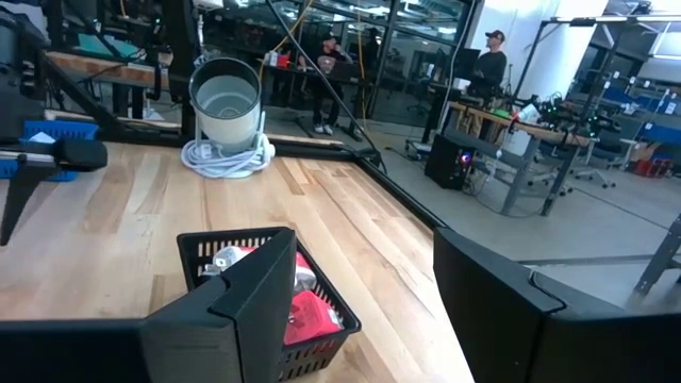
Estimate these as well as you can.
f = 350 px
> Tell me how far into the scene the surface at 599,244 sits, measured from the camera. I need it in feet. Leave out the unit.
9.2
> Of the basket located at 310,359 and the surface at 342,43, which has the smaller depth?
basket located at 310,359
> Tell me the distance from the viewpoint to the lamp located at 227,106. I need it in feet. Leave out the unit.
2.0
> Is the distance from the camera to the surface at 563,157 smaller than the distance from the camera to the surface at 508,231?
no
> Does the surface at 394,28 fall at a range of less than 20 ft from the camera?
yes
